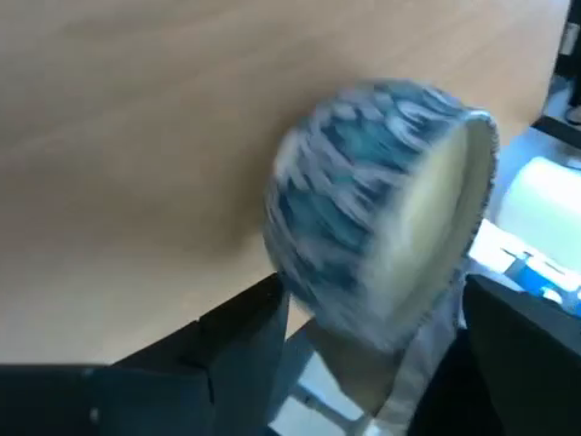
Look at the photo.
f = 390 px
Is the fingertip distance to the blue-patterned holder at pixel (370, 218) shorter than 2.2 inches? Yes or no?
Yes.
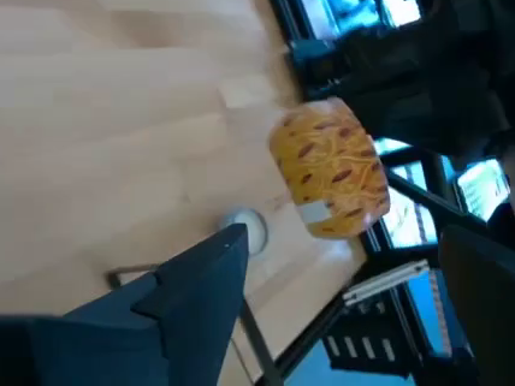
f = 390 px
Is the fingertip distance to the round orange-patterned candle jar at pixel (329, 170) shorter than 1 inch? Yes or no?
No.
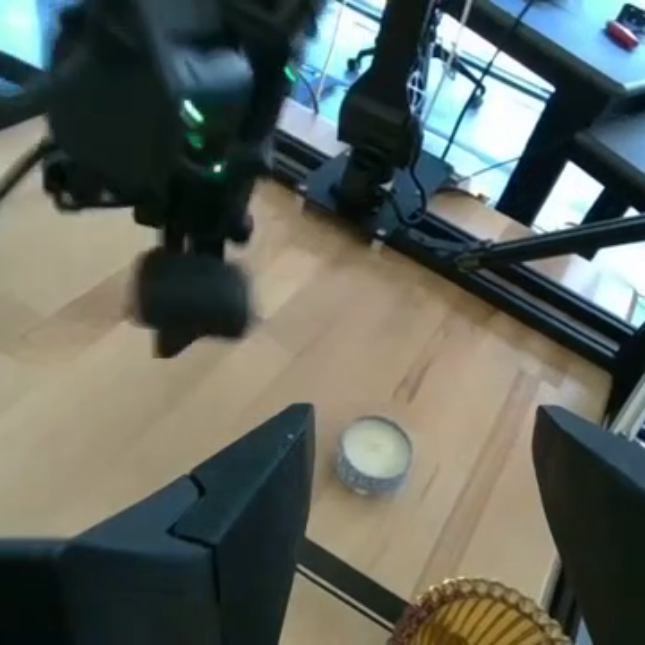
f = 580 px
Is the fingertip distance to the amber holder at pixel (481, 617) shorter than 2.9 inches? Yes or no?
No.
